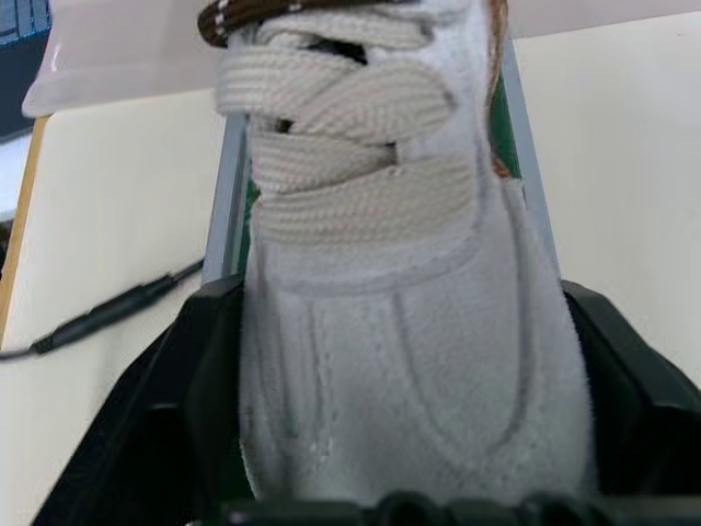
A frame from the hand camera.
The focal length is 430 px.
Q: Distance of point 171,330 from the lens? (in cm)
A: 7.3 centimeters
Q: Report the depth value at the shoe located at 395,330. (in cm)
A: 6.3 centimeters
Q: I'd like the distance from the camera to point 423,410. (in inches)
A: 2.4 inches
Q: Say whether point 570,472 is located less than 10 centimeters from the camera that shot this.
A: yes
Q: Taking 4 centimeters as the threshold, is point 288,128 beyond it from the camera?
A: yes
